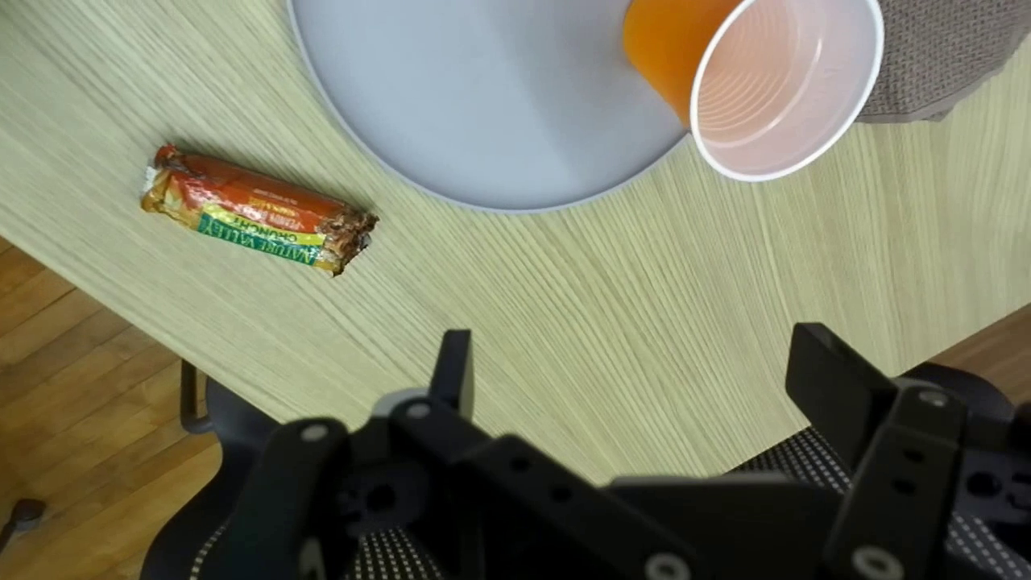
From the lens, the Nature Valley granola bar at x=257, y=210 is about 33.2 centimeters away.
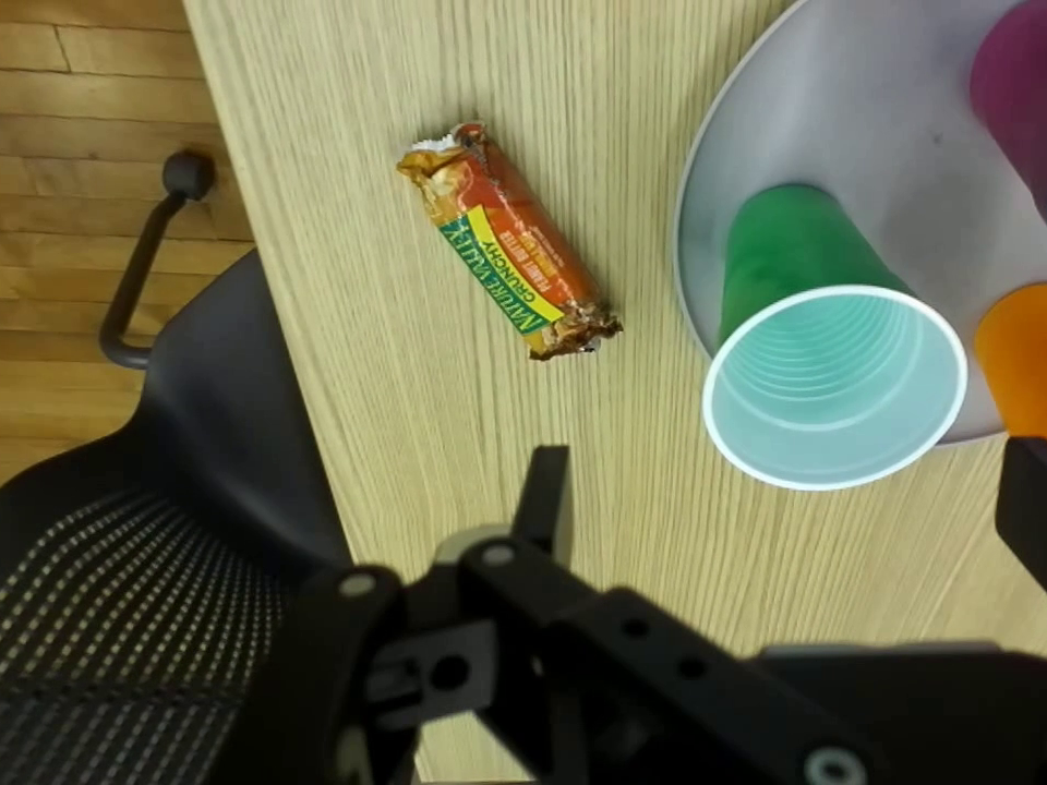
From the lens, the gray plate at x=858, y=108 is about 33.8 centimeters away.
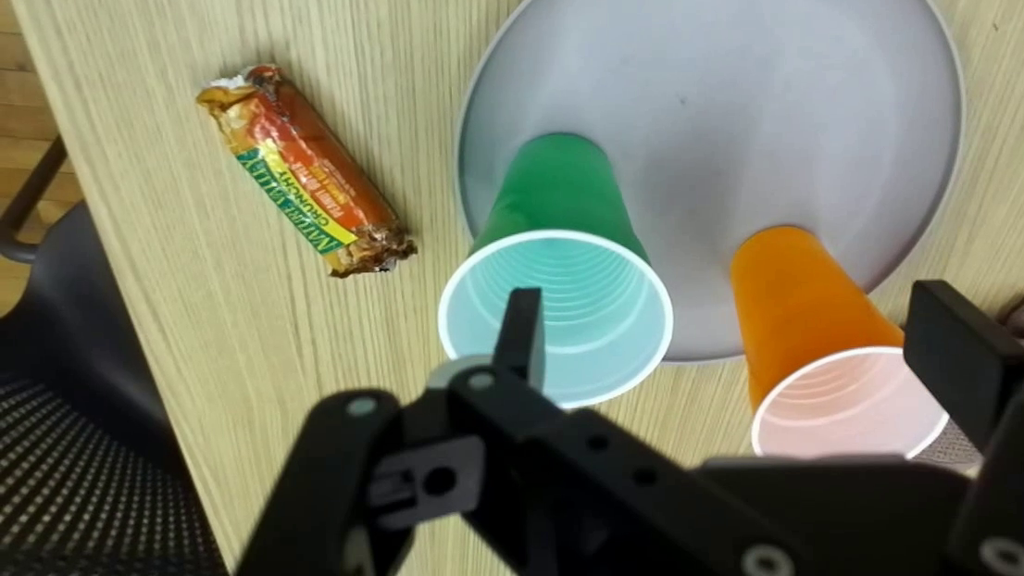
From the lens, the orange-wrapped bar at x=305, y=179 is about 33.0 centimeters away.
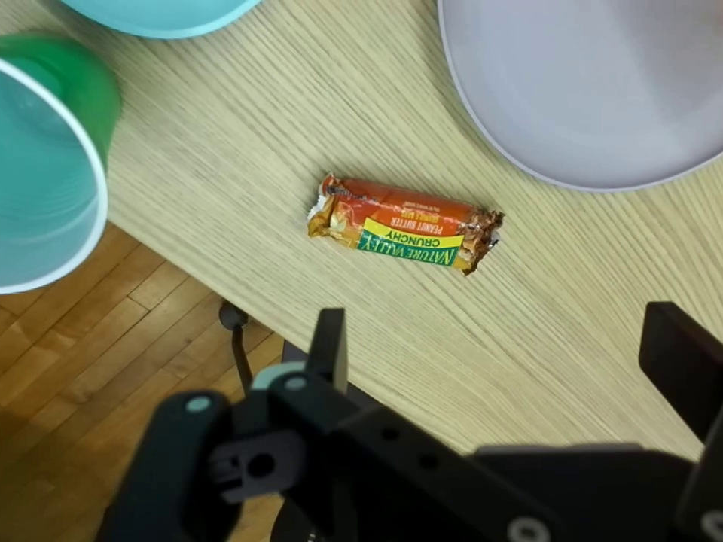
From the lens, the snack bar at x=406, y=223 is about 33.7 centimeters away.
